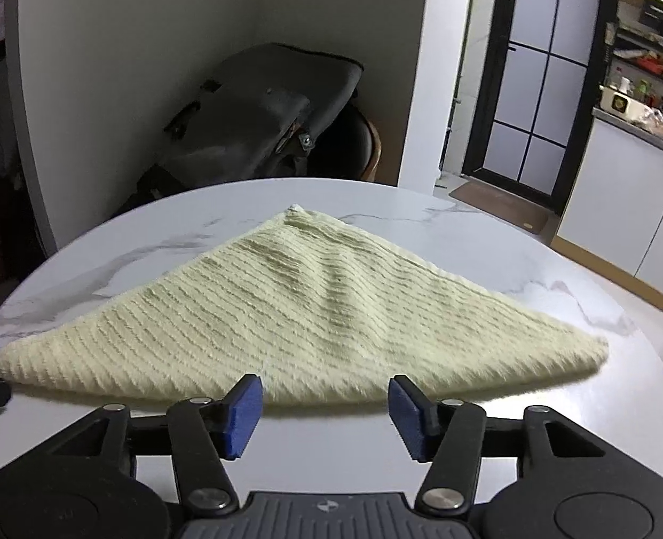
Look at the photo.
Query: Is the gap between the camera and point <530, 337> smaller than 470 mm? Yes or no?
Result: yes
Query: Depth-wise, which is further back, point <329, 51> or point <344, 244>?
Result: Point <329, 51> is the farther one.
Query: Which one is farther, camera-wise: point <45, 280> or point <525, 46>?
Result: I think point <525, 46>.
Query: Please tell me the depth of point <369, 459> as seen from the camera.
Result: About 186 mm from the camera.
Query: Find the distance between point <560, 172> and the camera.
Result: 2062 mm from the camera.
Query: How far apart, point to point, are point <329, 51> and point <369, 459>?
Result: Close to 855 mm.
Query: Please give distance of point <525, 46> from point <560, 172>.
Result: That's roughly 796 mm.
